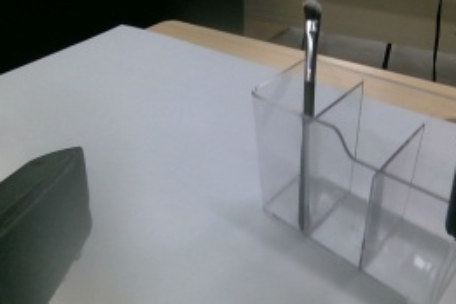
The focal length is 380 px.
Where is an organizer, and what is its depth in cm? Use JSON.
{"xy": [386, 131], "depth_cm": 24.1}
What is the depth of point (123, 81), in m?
0.485
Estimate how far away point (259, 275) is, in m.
0.243
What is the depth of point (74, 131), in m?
0.401
